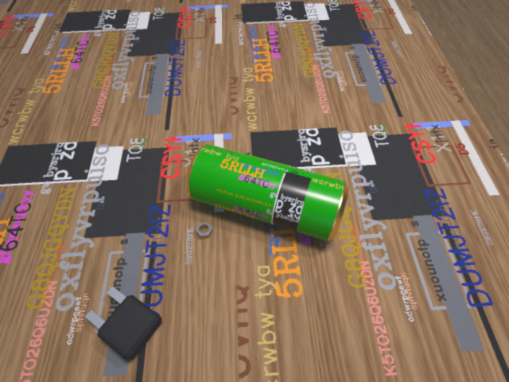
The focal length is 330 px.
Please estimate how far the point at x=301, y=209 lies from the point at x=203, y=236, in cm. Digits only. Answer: 9.3
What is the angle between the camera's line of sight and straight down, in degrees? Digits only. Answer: 33
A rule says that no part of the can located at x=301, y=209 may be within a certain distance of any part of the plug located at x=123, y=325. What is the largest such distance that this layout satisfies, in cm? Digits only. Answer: 9.2
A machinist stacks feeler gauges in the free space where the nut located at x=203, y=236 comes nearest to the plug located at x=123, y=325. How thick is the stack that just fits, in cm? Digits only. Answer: 7.0
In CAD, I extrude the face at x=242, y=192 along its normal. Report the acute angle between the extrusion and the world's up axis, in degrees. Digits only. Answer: 46
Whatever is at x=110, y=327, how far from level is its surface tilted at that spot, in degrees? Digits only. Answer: 0
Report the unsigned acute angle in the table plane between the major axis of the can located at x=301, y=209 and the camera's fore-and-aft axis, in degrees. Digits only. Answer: 69
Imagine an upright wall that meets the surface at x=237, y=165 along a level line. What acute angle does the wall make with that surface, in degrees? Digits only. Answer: 89
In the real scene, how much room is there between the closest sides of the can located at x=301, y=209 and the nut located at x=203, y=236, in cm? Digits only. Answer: 1.5
